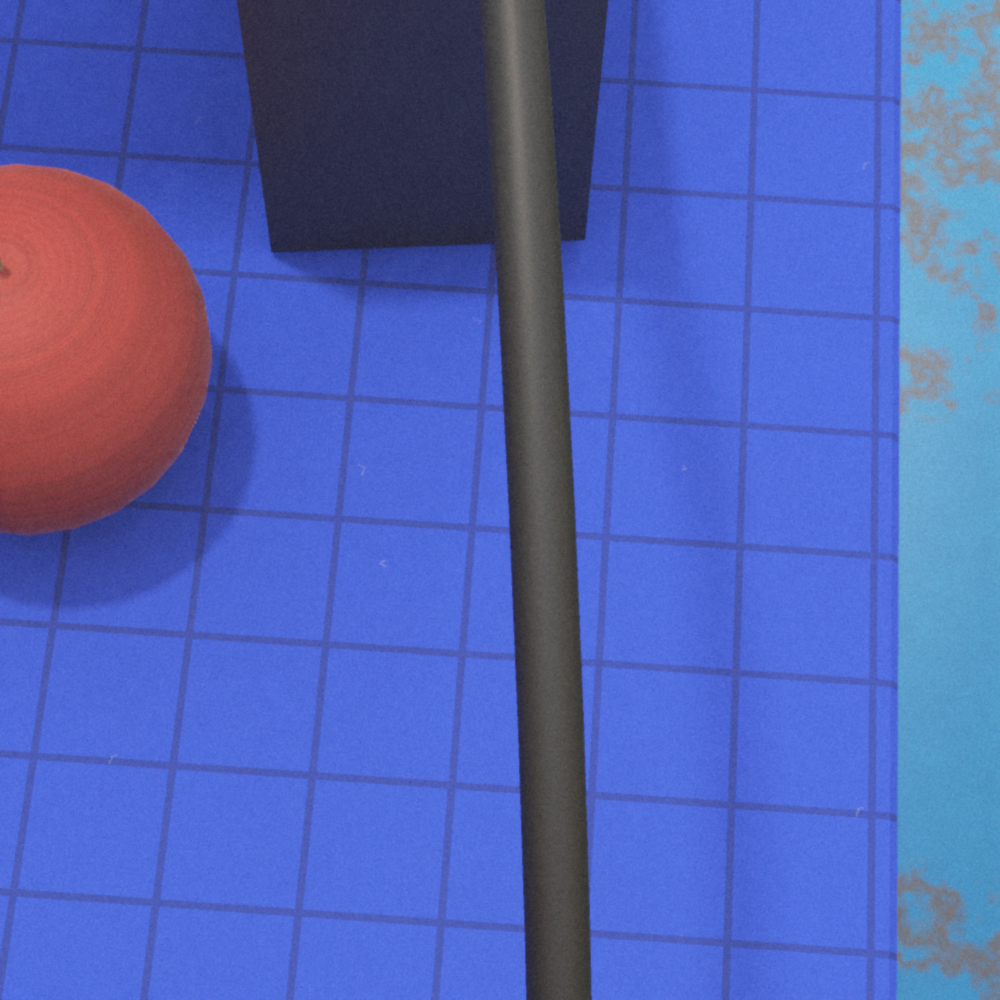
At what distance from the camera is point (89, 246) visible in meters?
0.526

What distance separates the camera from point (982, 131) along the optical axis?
145.4 cm

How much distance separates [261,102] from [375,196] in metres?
0.048

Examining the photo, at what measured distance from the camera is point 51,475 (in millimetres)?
527

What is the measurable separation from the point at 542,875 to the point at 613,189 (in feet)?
0.981

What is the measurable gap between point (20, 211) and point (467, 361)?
120mm

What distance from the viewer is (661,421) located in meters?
0.592

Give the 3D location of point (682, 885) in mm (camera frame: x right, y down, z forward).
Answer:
(40, 84, 547)

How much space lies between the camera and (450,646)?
0.568 metres

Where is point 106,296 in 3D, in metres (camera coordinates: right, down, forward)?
(-0.082, -0.042, 0.524)

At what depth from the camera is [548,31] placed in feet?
1.725

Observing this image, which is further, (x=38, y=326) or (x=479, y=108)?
(x=479, y=108)

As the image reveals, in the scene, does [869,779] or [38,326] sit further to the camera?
[869,779]

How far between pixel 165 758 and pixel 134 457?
7.0cm

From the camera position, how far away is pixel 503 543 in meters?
0.579

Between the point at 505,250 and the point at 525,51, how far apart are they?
2.8 centimetres

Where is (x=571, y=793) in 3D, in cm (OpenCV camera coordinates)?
(1.0, 4.1, 34.7)

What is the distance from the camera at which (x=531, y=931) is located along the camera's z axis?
1.147 feet

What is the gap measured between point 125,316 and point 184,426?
33 millimetres

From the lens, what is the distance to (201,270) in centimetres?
60.6
